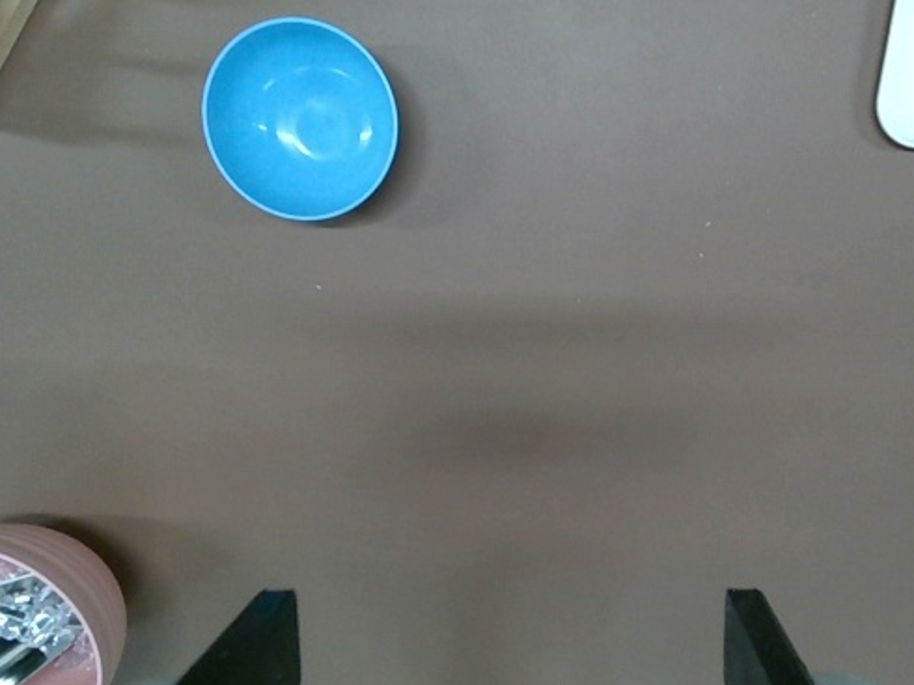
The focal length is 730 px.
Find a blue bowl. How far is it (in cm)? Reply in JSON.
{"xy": [299, 107], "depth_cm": 52.8}
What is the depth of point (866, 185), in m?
0.55
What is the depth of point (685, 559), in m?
0.62
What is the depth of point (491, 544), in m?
0.62
